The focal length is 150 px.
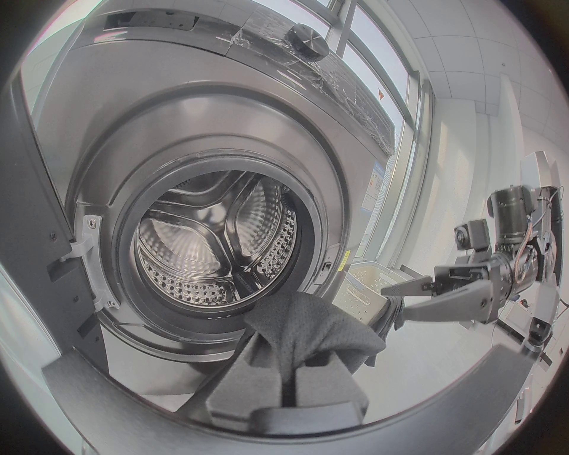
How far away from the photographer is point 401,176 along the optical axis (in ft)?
4.977

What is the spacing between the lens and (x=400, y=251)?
1772 millimetres

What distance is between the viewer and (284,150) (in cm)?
18.4

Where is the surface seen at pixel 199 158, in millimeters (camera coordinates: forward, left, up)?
(134, 84, 68)

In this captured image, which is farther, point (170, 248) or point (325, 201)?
point (170, 248)

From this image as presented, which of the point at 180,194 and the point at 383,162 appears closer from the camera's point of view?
the point at 383,162

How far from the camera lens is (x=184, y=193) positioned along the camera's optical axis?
14.59 inches

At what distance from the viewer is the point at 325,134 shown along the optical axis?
19.2cm

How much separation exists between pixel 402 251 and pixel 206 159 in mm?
2481

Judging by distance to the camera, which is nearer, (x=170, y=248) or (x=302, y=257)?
(x=302, y=257)

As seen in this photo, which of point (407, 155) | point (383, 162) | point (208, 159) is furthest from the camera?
point (407, 155)

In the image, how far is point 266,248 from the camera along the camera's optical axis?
1.877 feet

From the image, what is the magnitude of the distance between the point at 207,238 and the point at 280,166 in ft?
1.202

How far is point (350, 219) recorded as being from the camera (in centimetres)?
29.5

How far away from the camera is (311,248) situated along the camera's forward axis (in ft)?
0.924

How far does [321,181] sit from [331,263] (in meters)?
0.183

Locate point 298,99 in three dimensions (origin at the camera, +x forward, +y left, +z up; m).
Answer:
(0.153, -0.018, 0.155)

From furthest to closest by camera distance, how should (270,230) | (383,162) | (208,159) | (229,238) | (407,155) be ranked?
1. (407,155)
2. (270,230)
3. (229,238)
4. (383,162)
5. (208,159)

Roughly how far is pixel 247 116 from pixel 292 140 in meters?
0.064

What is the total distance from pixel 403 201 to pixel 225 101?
2.185 meters

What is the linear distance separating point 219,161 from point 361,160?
0.779 ft

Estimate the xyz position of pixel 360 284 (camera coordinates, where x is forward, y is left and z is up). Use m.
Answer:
(0.528, -0.292, -0.220)

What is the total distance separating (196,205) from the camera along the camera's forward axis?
1.289ft
